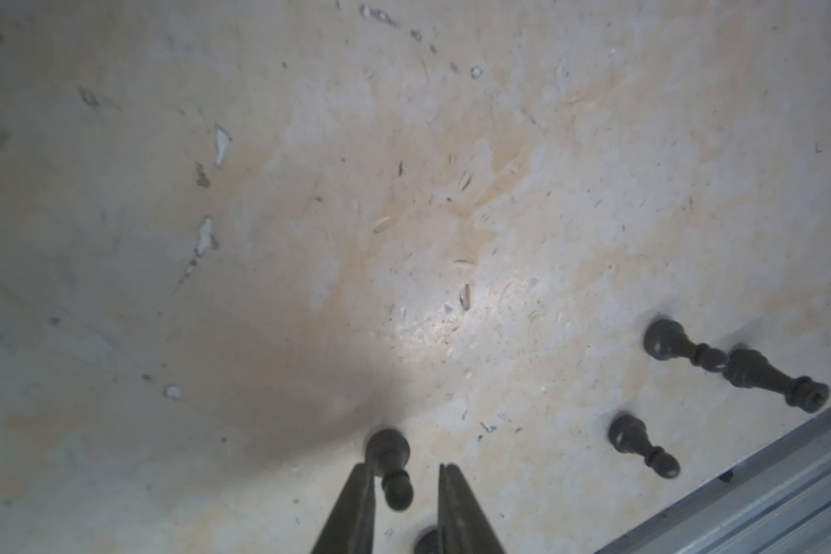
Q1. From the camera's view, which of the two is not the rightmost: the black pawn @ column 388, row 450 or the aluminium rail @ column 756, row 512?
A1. the black pawn

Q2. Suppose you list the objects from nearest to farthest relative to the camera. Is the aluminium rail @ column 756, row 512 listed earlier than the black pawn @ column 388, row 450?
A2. no

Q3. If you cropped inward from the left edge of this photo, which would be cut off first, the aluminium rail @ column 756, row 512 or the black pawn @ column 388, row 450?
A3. the black pawn

